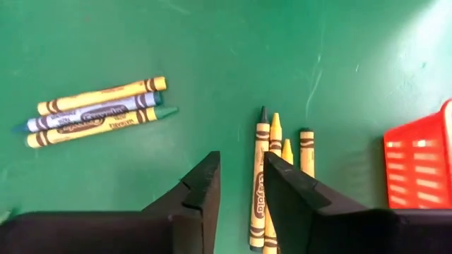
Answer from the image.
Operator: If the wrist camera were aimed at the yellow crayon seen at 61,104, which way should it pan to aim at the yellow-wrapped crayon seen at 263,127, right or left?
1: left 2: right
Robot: 2
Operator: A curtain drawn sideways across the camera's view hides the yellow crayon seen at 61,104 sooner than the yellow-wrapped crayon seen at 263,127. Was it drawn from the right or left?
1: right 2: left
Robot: 2
